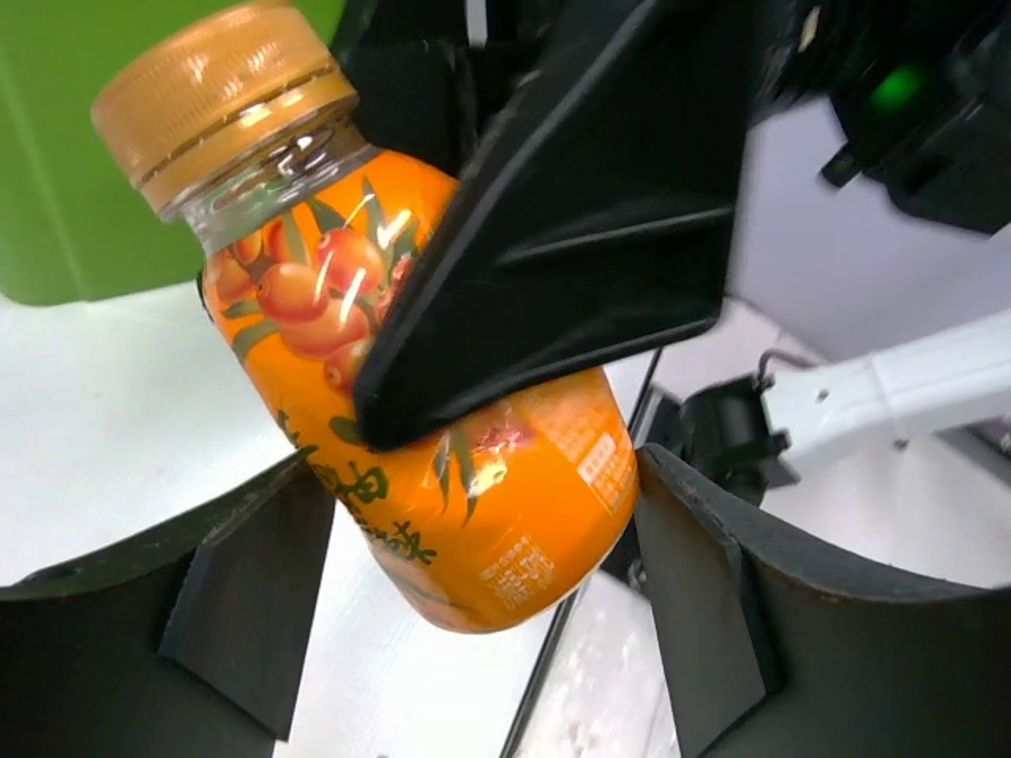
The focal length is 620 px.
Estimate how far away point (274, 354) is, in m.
0.107
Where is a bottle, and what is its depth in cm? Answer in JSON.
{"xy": [493, 514], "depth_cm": 11.8}
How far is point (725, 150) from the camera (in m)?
0.115
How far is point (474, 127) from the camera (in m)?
0.141
